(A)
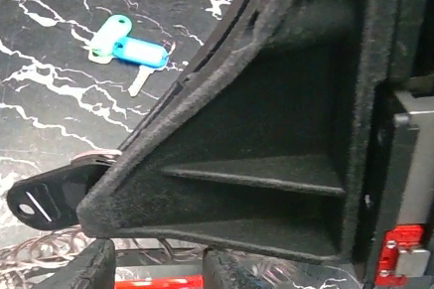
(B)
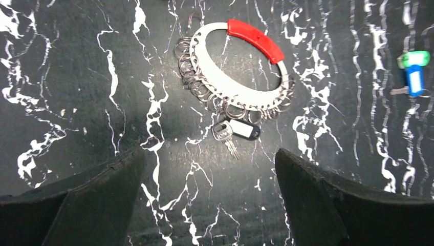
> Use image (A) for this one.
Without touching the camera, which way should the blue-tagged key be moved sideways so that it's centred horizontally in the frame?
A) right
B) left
A) right
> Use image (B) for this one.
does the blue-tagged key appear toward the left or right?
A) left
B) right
B) right
